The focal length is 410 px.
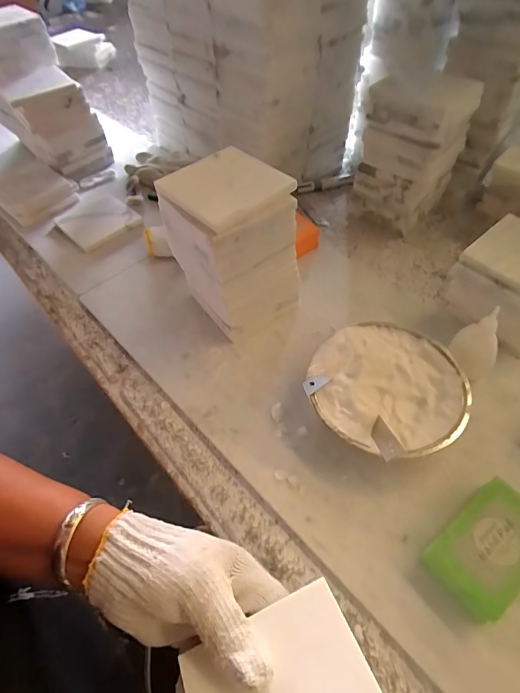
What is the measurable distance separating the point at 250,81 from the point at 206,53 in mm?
91

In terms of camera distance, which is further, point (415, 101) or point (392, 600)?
point (415, 101)

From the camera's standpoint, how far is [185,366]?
47.4 centimetres

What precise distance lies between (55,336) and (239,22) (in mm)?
1390

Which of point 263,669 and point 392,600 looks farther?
point 392,600

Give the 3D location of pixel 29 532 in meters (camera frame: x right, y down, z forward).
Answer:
(-0.154, 0.124, 0.272)

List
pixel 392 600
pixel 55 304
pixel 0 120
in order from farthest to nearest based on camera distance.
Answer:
1. pixel 0 120
2. pixel 55 304
3. pixel 392 600

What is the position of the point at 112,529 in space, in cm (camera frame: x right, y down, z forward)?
(-9.5, 11.9, 26.4)

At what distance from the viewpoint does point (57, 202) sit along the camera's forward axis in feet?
2.195

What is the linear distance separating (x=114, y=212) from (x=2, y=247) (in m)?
0.193

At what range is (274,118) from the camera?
1.883ft

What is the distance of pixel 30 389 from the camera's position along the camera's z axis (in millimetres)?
1512

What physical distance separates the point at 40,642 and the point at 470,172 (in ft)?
2.374

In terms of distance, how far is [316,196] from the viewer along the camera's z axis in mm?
687

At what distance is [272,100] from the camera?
552 mm

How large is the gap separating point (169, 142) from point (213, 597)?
777mm

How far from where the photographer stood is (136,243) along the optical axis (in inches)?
23.75

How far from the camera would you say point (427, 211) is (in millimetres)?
630

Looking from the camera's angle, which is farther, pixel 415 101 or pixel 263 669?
pixel 415 101

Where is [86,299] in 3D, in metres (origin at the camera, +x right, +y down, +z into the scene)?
(-0.233, -0.064, 0.549)

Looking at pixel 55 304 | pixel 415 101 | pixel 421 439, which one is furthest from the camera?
pixel 55 304

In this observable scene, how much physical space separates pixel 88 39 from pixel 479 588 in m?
1.338

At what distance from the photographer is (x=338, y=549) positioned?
0.342 metres
